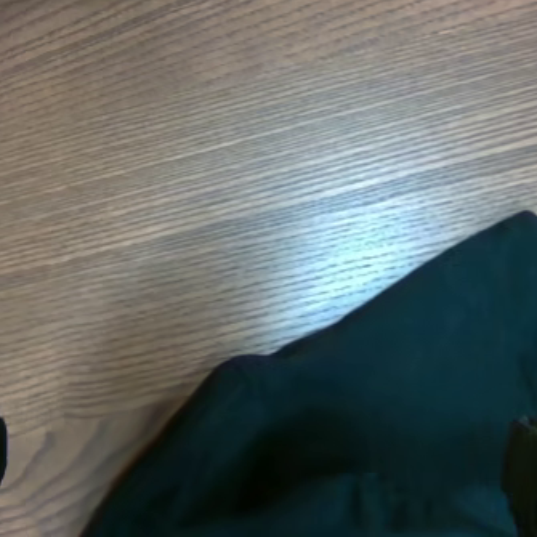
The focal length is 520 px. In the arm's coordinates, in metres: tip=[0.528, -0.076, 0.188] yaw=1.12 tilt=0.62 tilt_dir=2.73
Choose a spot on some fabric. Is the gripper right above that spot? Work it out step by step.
Fabric: at (332, 438)
Where the gripper would land: (264, 369)
Error right in the image ≈ 0.035 m
Error up in the image ≈ -0.035 m
Image right, in the arm's axes = (cos(yaw), sin(yaw)) = (cos(1.12), sin(1.12)) = (0.436, 0.900)
Image up, in the arm's axes = (-sin(yaw), cos(yaw)) = (-0.900, 0.436)
Move = error right × image right + error up × image up = 0.035 × (0.436, 0.900) + (-0.035) × (-0.900, 0.436) = (0.047, 0.016) m
New position = tip + move = (0.528, -0.076) + (0.047, 0.016) = (0.575, -0.060) m
Distance to move = √(0.047² + 0.016²) = 0.050 m
Lined up (within 0.02 m)? 0.050 ≥ 0.02, so no
